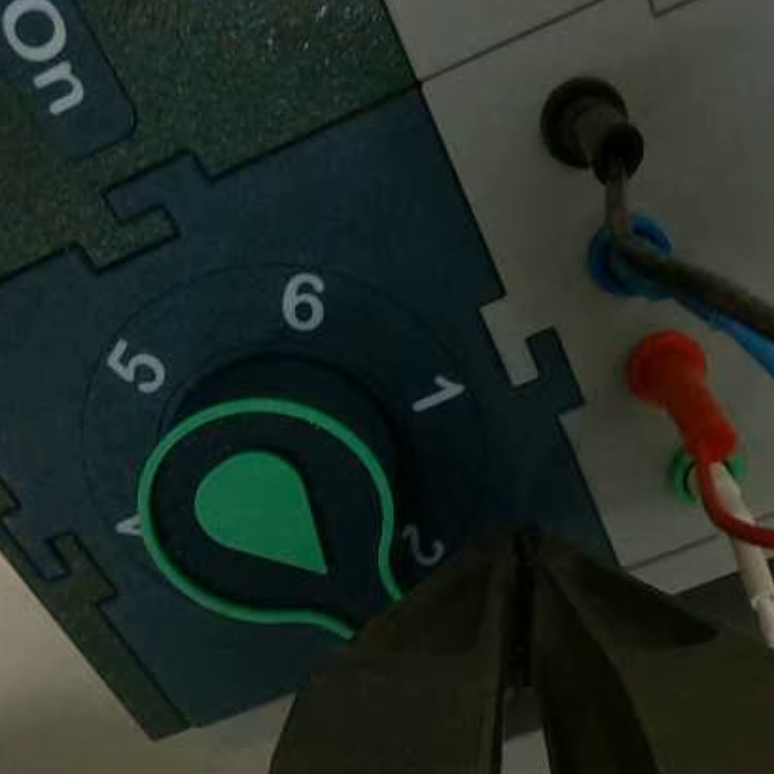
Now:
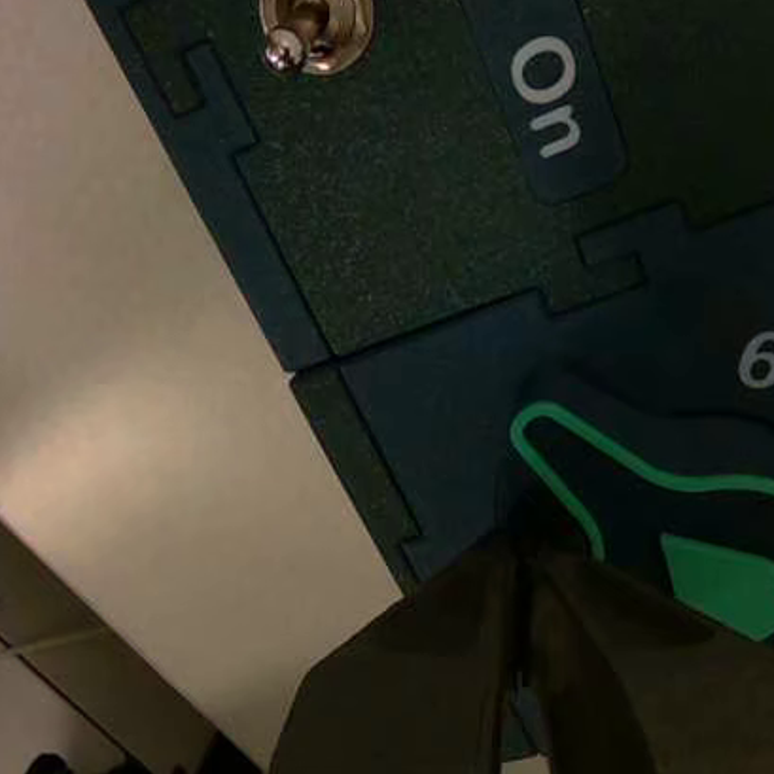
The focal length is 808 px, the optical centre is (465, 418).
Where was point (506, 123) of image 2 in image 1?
[9, 81]
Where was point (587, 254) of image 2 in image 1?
[117, 208]
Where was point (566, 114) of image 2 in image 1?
[66, 71]
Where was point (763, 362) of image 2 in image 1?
[305, 304]
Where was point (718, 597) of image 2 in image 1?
[265, 526]
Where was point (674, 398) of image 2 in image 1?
[232, 345]
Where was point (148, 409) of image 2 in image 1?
out of view
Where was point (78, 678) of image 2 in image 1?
out of view
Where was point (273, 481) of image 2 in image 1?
out of view
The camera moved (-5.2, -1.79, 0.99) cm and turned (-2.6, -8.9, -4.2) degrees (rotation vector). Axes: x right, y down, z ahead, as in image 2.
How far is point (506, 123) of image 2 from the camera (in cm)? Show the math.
Same point in image 1: (9, 81)
Lens distortion: small
With the camera's turn undone = (9, 81) rotated by (2.6, 8.9, 4.2) degrees = (180, 35)
Parallax in x = 180 - 506 = -326 px
Pixels from centre = 180 - 465 = -285 px
Depth = (focal length × move right - pixels from centre × move ahead) / parallax = (808 × (-5.2) - (-285) × 0.99) / (-326) = (-4201.6 - (-282.15)) / (-326) = -3919.45 / (-326) = 12.0 cm
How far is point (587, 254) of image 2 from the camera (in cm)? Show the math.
Same point in image 1: (117, 208)
Lens distortion: small
With the camera's turn undone = (117, 208) rotated by (2.6, 8.9, 4.2) degrees = (271, 160)
Parallax in x = 271 - 587 = -316 px
Pixels from centre = 271 - 465 = -194 px
Depth = (focal length × move right - pixels from centre × move ahead) / parallax = (808 × (-5.2) - (-194) × 0.99) / (-316) = (-4201.6 - (-192.06)) / (-316) = -4009.54 / (-316) = 12.7 cm
